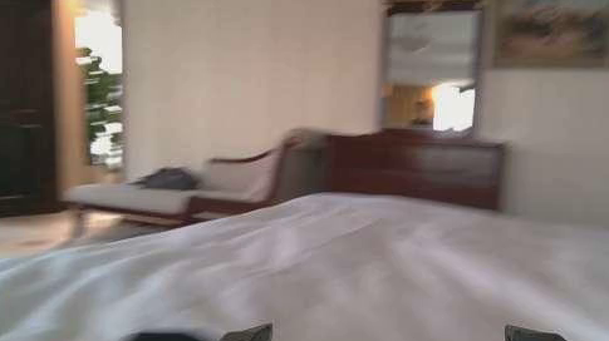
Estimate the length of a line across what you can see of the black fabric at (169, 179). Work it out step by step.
Physical size ≈ 44.7 cm
Opposite edges: (141, 179), (196, 179)
Size in pixels = 196 - 141 = 55 px
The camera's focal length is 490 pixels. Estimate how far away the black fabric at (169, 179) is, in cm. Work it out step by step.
Distance = focal length * physical size / size in pixels = 490 * 44.7 / 55 = 398.2 cm
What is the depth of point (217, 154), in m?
4.035
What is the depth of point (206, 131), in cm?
404.4
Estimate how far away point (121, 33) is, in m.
4.181
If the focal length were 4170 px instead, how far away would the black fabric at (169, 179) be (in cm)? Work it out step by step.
Distance = focal length * physical size / size in pixels = 4170 * 44.7 / 55 = 3389.1 cm
